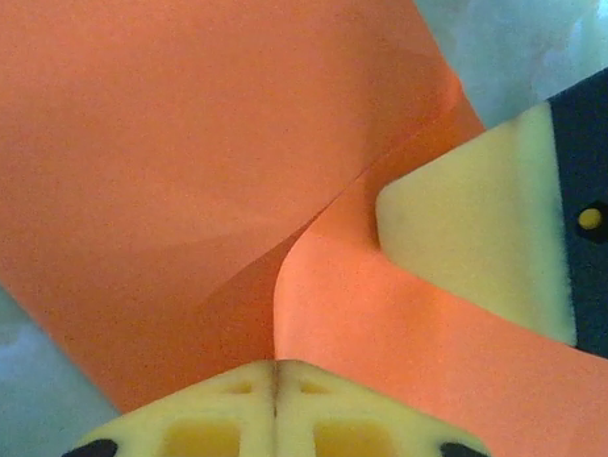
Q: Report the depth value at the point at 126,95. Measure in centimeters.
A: The point at 126,95 sits about 8.2 cm away.
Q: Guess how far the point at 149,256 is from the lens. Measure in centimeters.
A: Its depth is about 8.5 cm.
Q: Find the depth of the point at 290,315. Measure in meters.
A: Looks like 0.099 m.
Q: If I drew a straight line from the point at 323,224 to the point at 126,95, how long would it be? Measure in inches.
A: I get 1.7 in.
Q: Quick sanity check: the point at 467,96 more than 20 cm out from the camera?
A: No.
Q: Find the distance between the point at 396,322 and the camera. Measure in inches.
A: Depth: 4.4 in.
